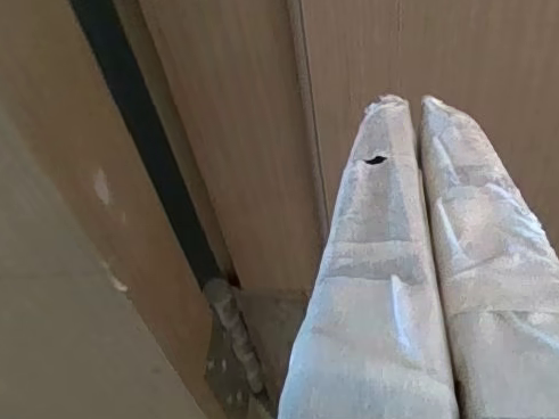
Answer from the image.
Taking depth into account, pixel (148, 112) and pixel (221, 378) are 23.5 cm apart.
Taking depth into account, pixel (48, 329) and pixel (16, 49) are 17.3 cm apart.
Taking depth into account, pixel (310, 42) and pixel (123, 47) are 8.0 cm apart.
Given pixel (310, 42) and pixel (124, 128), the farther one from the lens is pixel (124, 128).
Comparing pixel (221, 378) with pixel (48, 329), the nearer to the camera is pixel (48, 329).
